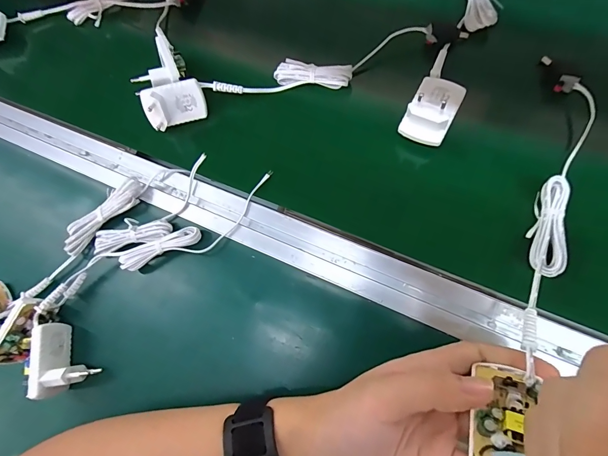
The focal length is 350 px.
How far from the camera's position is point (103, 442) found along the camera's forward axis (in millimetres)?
248

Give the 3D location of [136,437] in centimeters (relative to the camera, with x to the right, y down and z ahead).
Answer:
(-12.2, 15.1, 24.8)

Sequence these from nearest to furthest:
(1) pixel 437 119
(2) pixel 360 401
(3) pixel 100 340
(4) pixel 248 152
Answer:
1. (2) pixel 360 401
2. (1) pixel 437 119
3. (3) pixel 100 340
4. (4) pixel 248 152

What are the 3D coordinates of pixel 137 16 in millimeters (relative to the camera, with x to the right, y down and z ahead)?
(-224, -281, 456)

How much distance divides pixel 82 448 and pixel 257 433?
133 mm

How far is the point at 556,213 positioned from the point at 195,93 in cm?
33.5

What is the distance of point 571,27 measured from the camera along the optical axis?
1.434 feet

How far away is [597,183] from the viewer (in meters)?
0.439

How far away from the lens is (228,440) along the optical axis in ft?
0.750

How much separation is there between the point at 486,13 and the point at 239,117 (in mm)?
262

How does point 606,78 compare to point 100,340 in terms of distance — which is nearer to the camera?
point 100,340

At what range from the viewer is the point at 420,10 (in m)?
0.466

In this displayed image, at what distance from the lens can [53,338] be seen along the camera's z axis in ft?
0.972

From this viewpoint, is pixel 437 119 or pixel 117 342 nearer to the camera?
pixel 437 119

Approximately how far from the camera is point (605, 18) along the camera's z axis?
16.62 inches

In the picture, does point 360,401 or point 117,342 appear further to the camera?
point 117,342

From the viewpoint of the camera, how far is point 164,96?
0.342m

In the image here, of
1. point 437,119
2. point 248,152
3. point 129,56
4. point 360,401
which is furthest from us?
point 129,56

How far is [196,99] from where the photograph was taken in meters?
0.351

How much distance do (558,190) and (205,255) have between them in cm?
29.8

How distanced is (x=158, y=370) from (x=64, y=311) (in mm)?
111

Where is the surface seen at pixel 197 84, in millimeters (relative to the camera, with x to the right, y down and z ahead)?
(-108, -144, 346)

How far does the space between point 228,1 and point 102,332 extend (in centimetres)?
40.9
